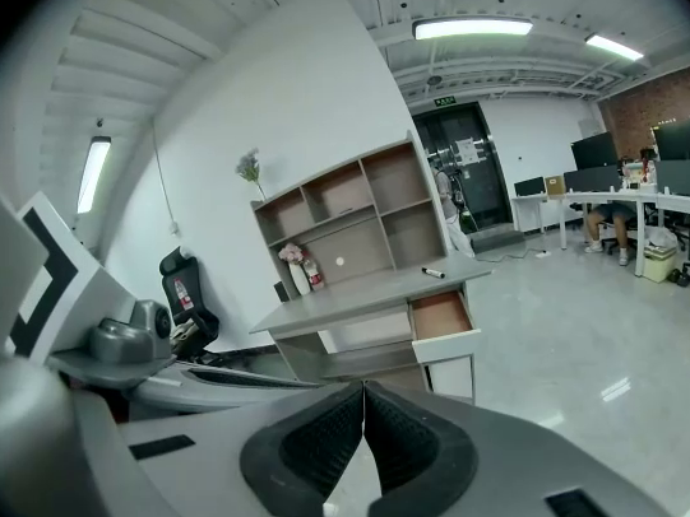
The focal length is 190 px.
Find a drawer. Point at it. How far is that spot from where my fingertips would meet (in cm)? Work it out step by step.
Where the fingertips would meet: at (350, 378), depth: about 10.7 cm
Drawer: at (440, 317), depth: about 64.8 cm
Ahead = object depth - fingertip depth = 64.8 - 10.7 = 54.1 cm
Right of the fingertips: about 28.4 cm
Down from the fingertips: about 5.2 cm
Straight-line distance = sqrt(ahead^2 + right^2 + down^2) = sqrt(54.1^2 + 28.4^2 + 5.2^2) = 61.3 cm
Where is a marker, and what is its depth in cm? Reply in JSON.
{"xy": [433, 273], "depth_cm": 67.3}
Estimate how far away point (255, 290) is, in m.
1.295
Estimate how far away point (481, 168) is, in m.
2.977
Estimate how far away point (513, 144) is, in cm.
255.8
